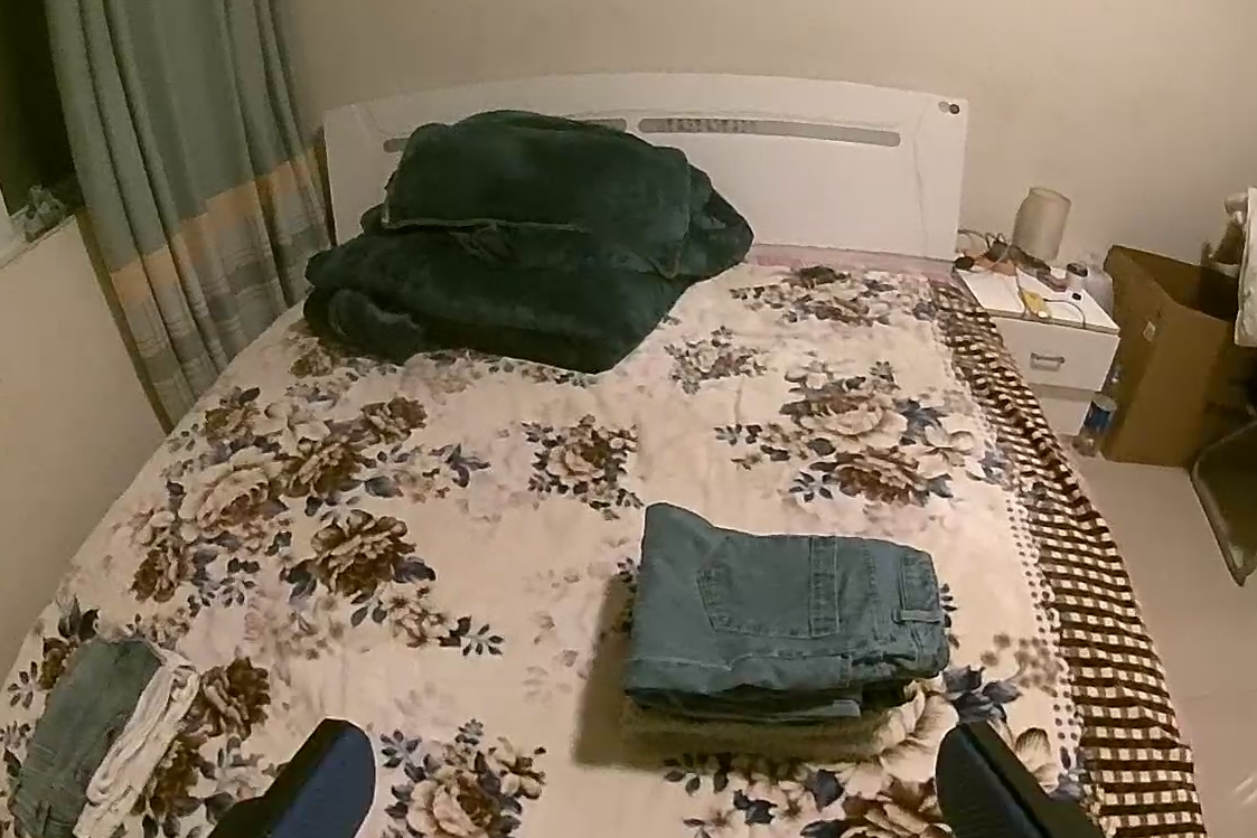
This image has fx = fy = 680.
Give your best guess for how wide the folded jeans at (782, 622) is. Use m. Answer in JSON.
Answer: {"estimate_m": 0.304}
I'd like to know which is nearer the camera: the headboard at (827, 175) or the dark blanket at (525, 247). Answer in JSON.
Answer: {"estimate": "dark blanket"}
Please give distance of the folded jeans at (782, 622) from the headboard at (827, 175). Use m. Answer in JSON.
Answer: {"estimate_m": 1.277}
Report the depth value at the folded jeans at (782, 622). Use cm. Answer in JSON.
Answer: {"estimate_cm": 64.2}
